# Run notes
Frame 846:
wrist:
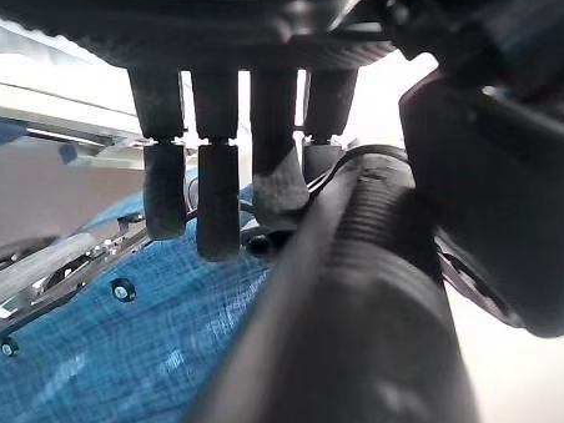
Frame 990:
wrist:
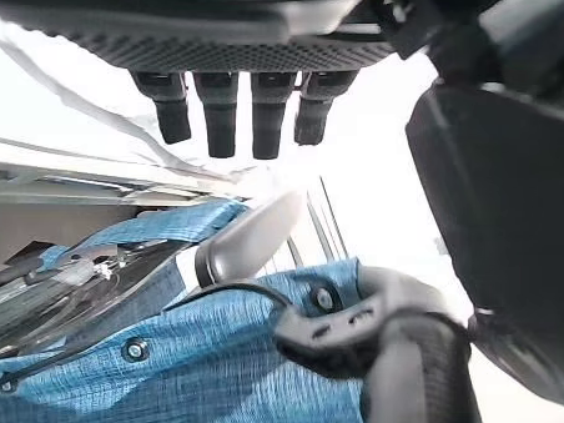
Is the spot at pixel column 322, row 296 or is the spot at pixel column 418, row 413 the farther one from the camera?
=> The spot at pixel column 322, row 296.
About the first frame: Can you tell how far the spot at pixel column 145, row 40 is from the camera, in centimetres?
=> 6.8 cm.
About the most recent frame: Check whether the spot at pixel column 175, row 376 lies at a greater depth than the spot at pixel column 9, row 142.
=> No.
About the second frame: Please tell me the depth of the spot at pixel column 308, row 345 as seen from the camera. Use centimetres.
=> 13.9 cm.
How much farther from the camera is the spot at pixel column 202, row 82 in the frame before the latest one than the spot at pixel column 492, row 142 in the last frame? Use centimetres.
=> 3.9 cm.
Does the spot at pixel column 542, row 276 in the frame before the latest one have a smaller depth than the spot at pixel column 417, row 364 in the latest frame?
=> Yes.
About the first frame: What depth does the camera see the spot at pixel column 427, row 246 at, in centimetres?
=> 7.3 cm.
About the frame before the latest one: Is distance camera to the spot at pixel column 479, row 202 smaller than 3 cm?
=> No.
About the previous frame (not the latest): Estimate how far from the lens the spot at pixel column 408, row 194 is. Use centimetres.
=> 8.5 cm.
